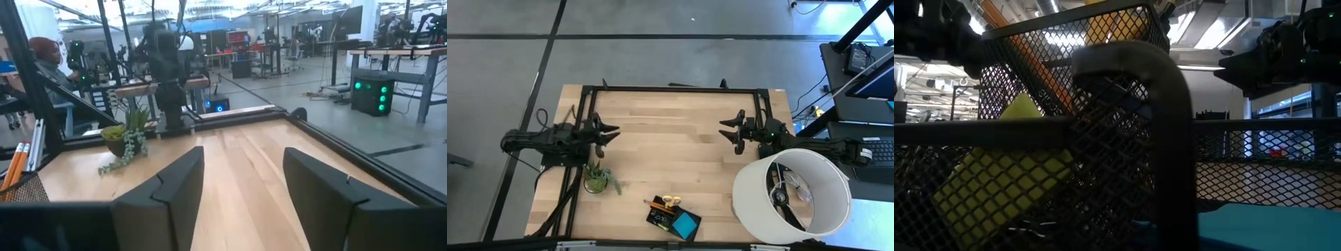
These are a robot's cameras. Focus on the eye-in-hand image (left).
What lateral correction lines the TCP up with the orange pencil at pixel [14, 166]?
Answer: 33.0 cm to the left
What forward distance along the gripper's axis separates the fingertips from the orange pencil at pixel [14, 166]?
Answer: About 20.1 cm
